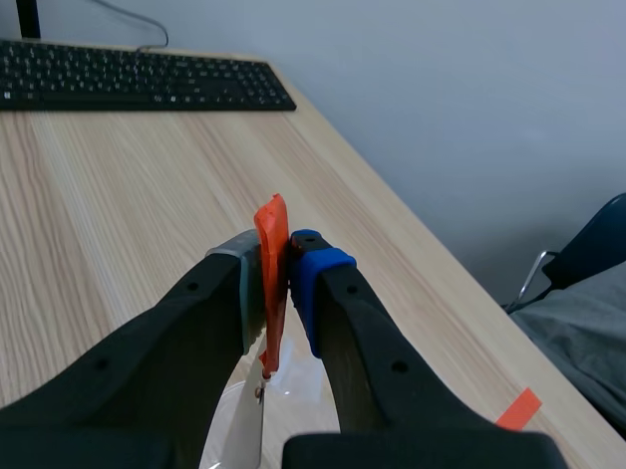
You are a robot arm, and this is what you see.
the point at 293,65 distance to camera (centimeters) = 68.8
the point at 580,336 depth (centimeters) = 62.0
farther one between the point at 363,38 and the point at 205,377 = point at 363,38
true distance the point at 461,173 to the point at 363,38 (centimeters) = 33.5
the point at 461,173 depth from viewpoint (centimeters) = 79.6
